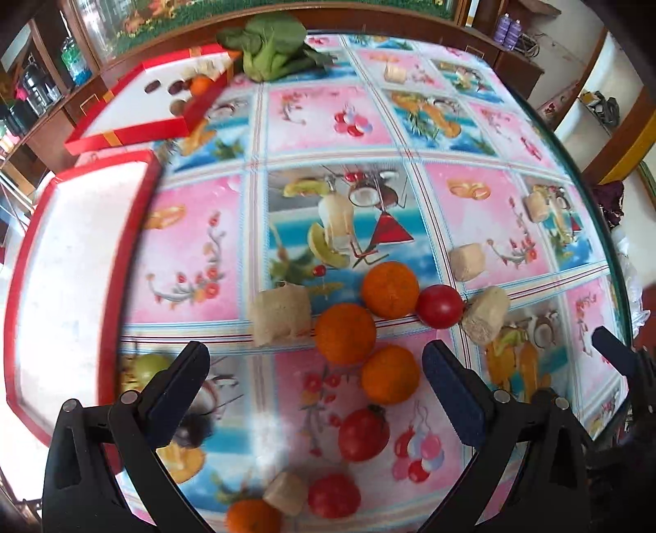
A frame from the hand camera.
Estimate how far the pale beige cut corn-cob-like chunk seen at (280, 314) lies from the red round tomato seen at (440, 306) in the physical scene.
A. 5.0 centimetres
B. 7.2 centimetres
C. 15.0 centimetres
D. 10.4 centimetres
D
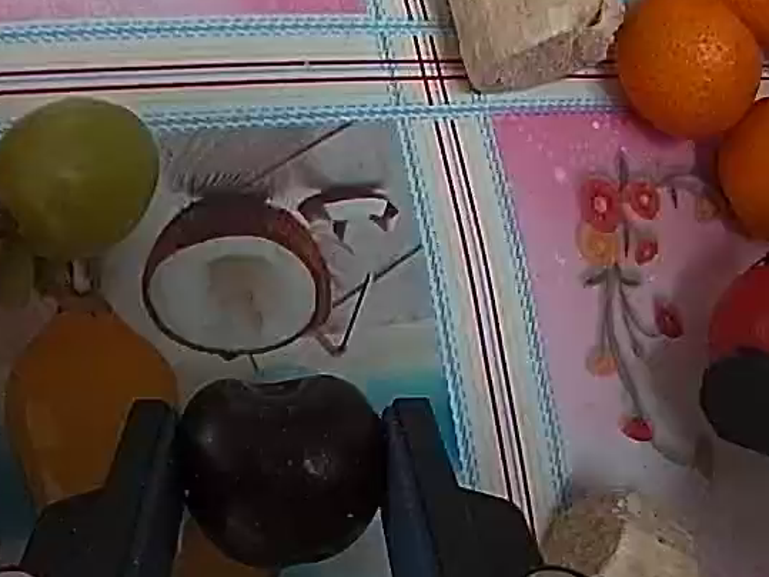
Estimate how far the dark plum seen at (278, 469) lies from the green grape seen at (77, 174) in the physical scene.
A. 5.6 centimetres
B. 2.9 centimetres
A
